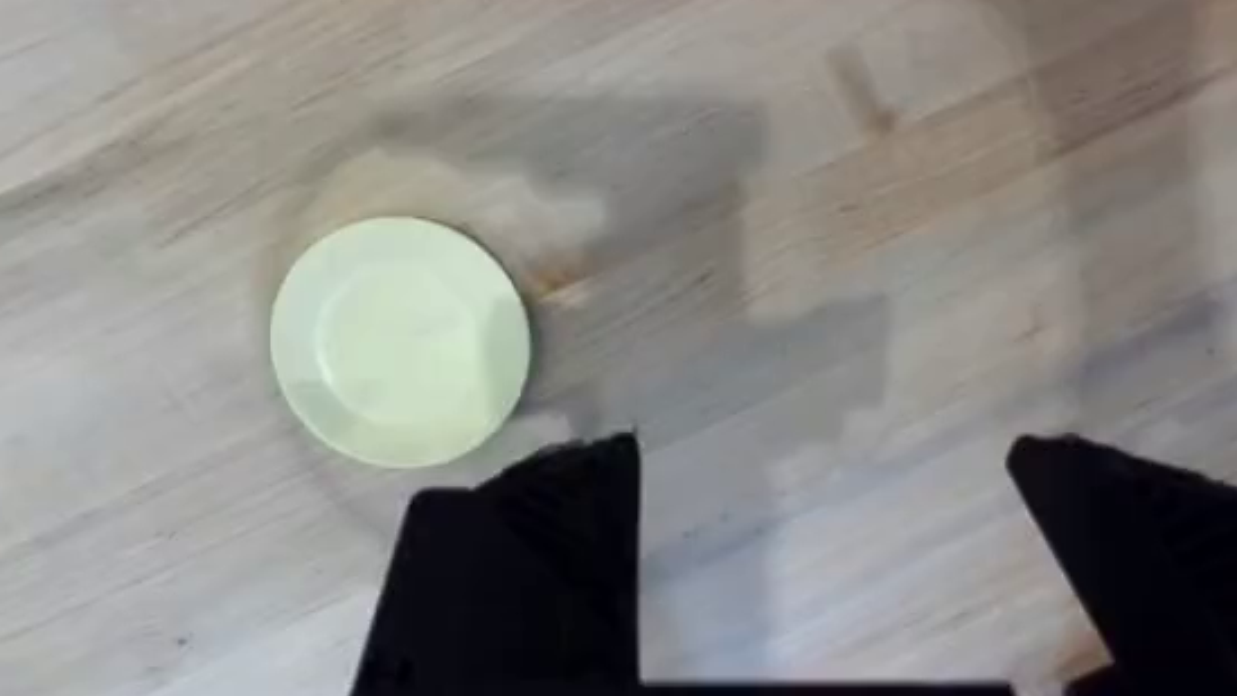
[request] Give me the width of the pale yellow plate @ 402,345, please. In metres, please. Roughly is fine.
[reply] 0.12 metres
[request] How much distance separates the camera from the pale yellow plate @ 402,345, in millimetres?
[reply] 377 millimetres
